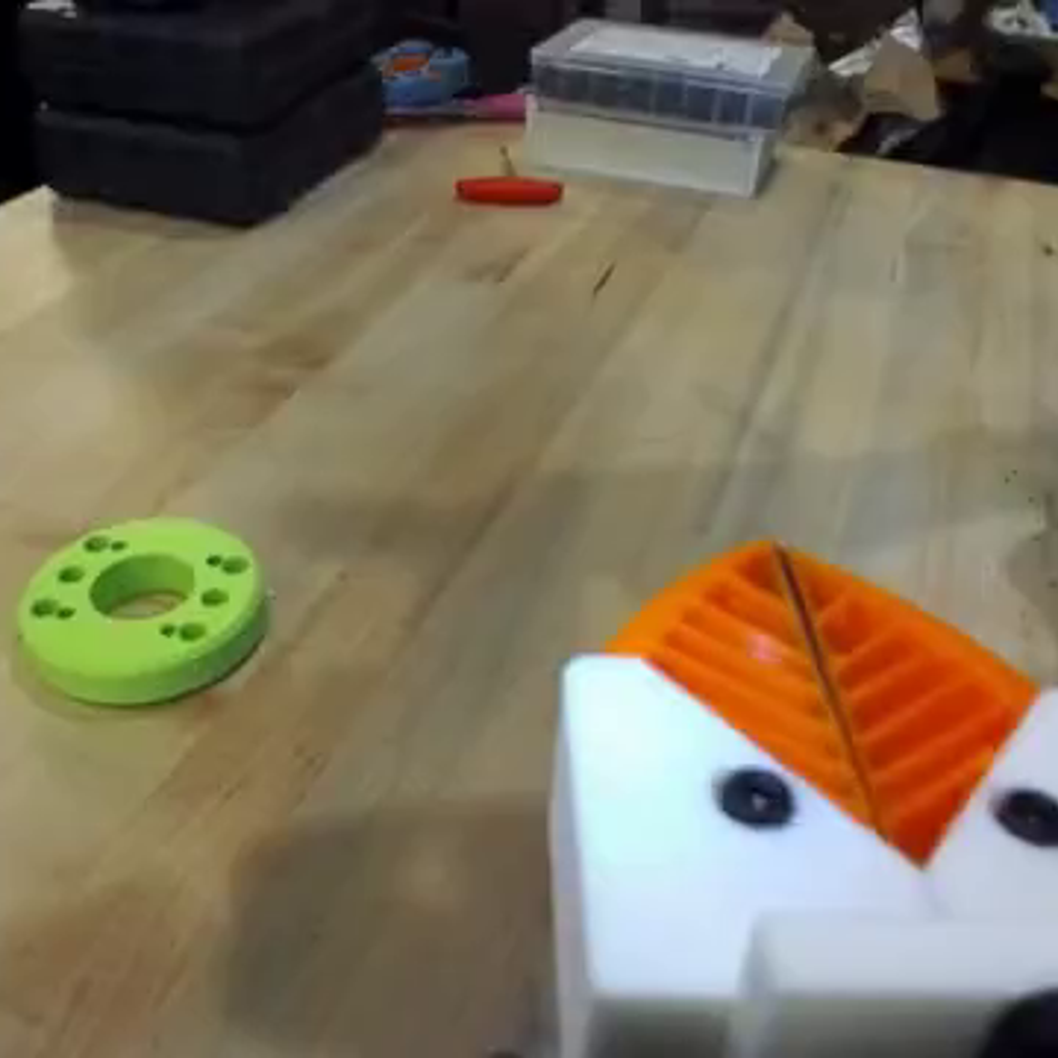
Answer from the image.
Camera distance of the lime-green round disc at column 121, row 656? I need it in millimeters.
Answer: Approx. 373 millimeters
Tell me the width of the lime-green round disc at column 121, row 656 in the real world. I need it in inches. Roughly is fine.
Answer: Approx. 3 inches
